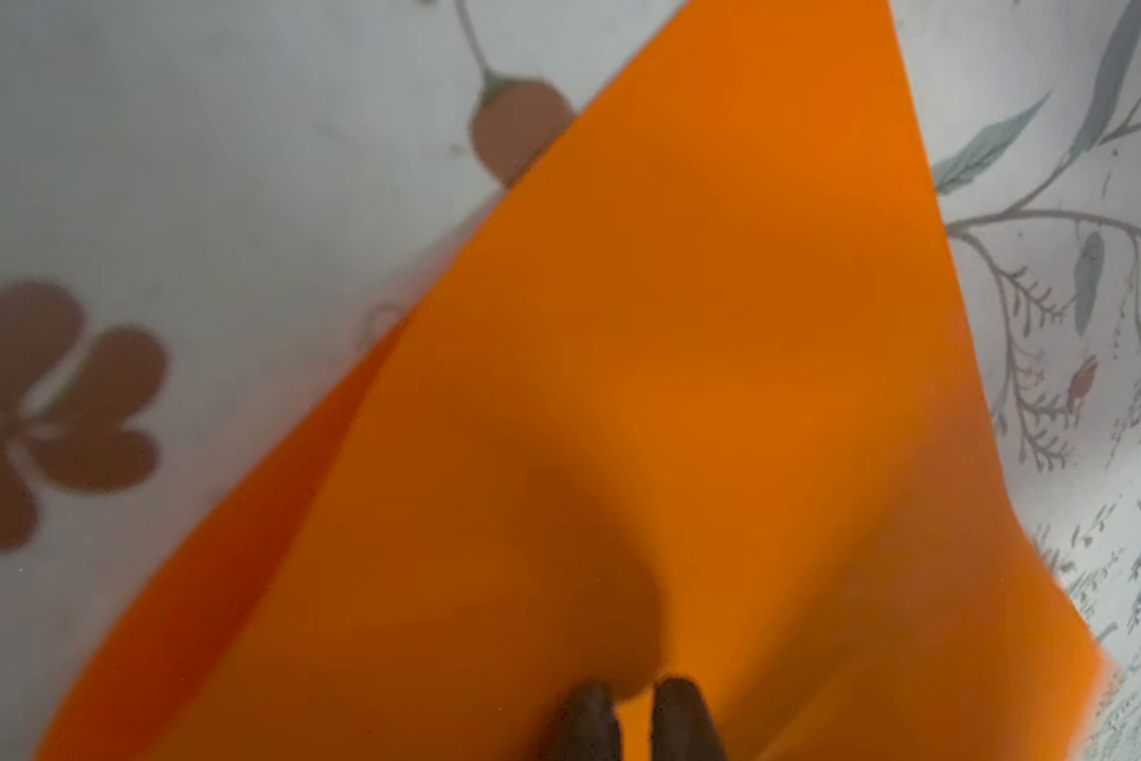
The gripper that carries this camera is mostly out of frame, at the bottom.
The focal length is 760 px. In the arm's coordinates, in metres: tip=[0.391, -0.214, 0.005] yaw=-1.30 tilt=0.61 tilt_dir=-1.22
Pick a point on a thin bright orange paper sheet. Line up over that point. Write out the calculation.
Thin bright orange paper sheet: pixel (651, 459)
Where the gripper would land: (614, 697)
Offset right in the picture ≈ 0.004 m
Offset up in the picture ≈ 0.034 m
Picture right, in the arm's axes = (cos(yaw), sin(yaw)) = (cos(-1.30), sin(-1.30)) = (0.267, -0.964)
Picture up, in the arm's axes = (-sin(yaw), cos(yaw)) = (0.964, 0.267)
Move = offset right · picture right + offset up · picture up = 0.004 · (0.267, -0.964) + 0.034 · (0.964, 0.267) = (0.034, 0.005) m
Goal = tip + move = (0.391, -0.214) + (0.034, 0.005) = (0.425, -0.209) m
Distance to move = √(0.034² + 0.005²) = 0.034 m
Lined up to begin with (within 0.02 m)? 0.034 ≥ 0.02, so no
